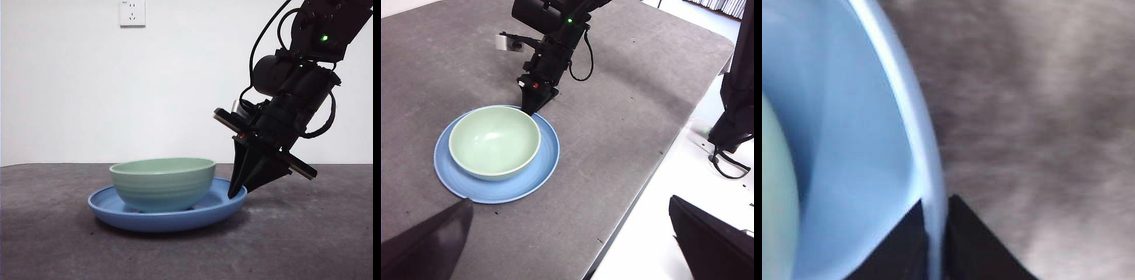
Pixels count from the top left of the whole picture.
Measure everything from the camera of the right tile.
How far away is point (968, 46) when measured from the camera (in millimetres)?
121

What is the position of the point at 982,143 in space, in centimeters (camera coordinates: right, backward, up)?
(0.9, -12.5, -0.1)

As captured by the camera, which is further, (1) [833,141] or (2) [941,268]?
(1) [833,141]

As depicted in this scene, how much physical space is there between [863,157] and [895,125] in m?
0.015

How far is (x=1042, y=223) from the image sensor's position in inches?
4.85

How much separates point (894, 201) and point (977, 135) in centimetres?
2.9

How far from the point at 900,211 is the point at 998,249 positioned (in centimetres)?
4.2

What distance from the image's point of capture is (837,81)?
0.131 metres

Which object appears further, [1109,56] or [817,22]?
[817,22]

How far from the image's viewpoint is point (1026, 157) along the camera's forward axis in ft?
0.396

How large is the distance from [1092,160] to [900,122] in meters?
0.049

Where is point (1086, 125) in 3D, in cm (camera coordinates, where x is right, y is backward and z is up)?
(3.3, -11.2, 0.3)

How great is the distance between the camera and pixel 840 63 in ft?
0.422

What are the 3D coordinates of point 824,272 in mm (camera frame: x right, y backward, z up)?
(-39, -147, -41)

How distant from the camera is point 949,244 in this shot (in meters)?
0.106

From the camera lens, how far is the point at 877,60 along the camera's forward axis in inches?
4.79

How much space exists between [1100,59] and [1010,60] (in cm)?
2.2

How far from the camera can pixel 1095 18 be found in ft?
0.346

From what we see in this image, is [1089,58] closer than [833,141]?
Yes

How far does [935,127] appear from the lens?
130 millimetres

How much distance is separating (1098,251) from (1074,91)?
0.040 meters
